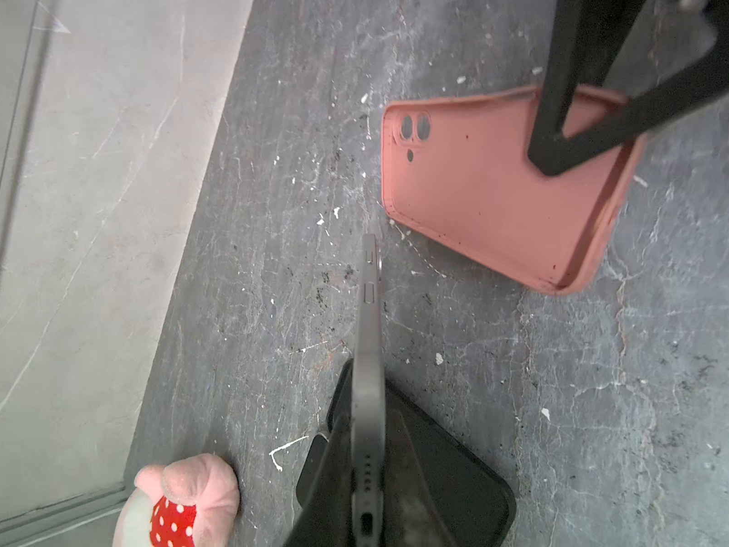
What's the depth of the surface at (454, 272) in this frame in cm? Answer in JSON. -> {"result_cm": 22.7}
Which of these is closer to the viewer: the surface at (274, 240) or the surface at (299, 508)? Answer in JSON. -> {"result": "surface at (299, 508)"}
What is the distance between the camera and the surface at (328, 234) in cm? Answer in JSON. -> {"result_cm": 32.0}
